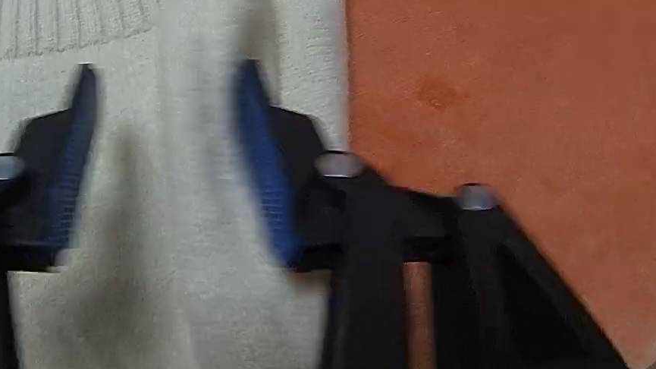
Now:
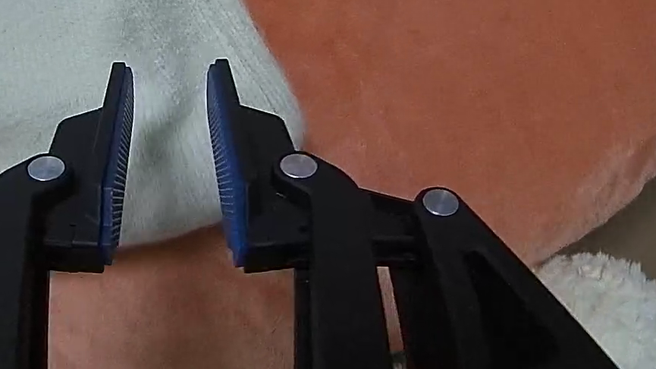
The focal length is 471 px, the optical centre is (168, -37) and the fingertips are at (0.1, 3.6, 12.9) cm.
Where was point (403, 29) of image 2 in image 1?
[537, 175]
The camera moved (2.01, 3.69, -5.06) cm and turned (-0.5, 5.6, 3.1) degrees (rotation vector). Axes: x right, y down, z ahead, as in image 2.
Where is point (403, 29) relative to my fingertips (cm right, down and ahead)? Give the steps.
Same point in image 1: (537, 175)
Lens distortion: too large to triangulate
Estimated depth: about 17.4 cm
Right of the camera: about 9.6 cm
Down from the camera: about 2.7 cm
From the fingertips = (right, down, depth) - fingertips = (9.6, 2.7, 17.4) - (0.1, 3.6, 12.9) = (9.5, -0.9, 4.5) cm
If I closed now, would that point be between the fingertips? no
